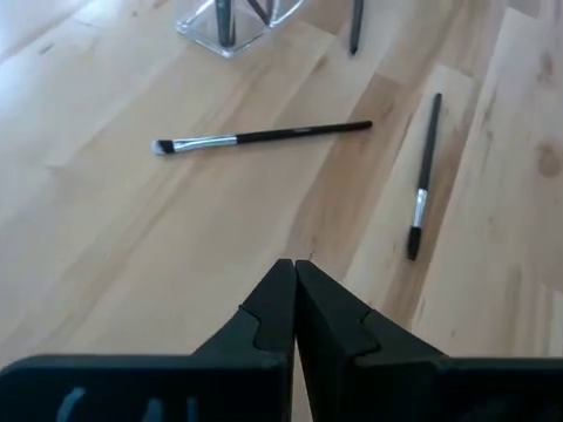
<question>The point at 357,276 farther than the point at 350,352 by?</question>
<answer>Just about 162mm.</answer>
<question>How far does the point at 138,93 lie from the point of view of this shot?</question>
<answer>258mm from the camera.</answer>
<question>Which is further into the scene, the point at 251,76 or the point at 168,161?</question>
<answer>The point at 251,76 is deeper.</answer>
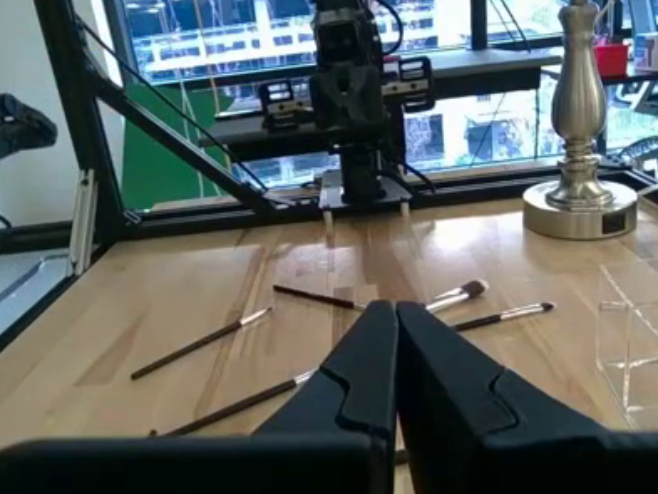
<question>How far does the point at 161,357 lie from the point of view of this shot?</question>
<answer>474mm from the camera.</answer>
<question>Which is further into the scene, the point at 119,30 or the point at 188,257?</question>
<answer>The point at 119,30 is deeper.</answer>
